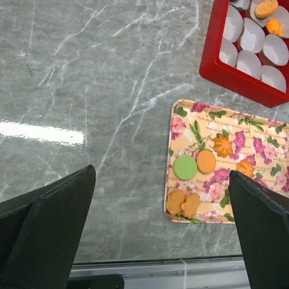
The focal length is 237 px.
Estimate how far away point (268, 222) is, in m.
0.090
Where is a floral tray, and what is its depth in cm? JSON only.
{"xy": [268, 162], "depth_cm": 49.5}
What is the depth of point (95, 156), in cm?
36.6
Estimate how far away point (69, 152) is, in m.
0.353
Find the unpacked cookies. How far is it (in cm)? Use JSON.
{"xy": [185, 168], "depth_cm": 41.2}
